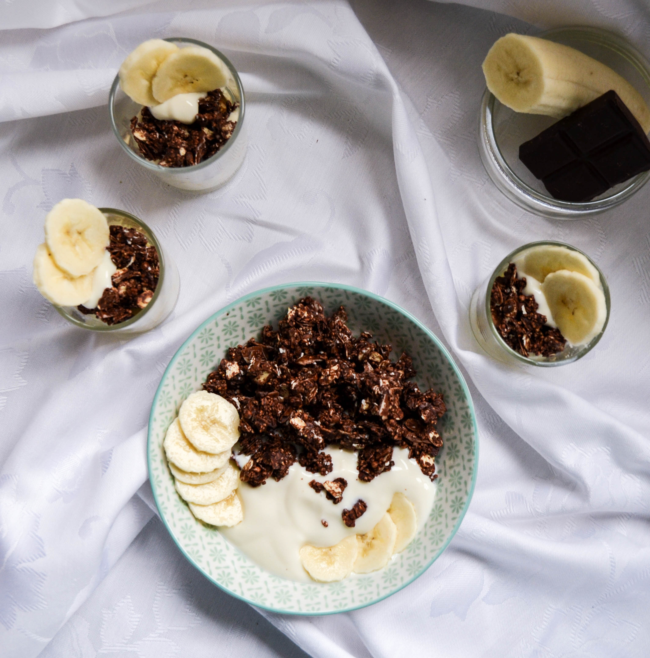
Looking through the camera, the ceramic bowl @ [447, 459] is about 16 inches away.
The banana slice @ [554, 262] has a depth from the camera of 16 inches.
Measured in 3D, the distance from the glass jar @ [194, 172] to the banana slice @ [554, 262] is 7 inches.
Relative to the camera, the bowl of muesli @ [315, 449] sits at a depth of 16 inches.
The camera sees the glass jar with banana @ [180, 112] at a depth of 16 inches.
